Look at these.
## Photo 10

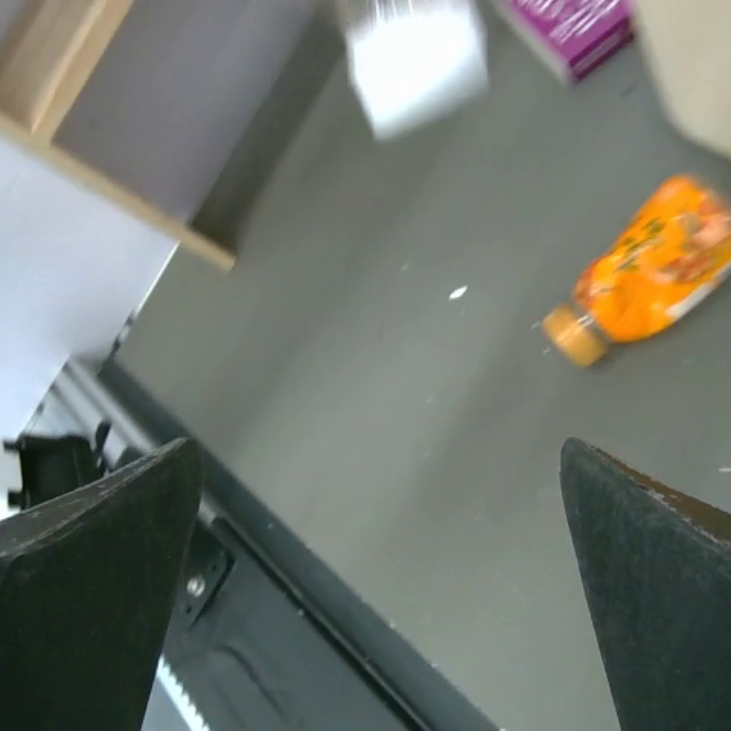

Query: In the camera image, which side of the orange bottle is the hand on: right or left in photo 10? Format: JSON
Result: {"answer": "left"}
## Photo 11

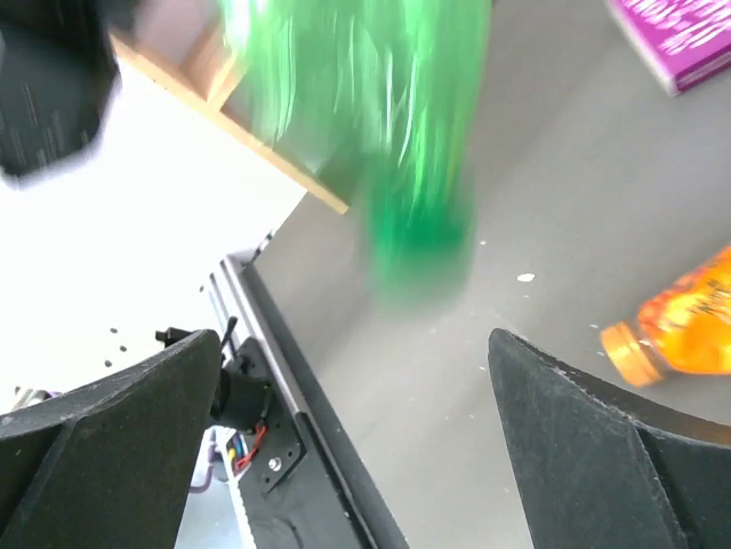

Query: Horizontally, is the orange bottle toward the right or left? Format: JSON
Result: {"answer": "right"}
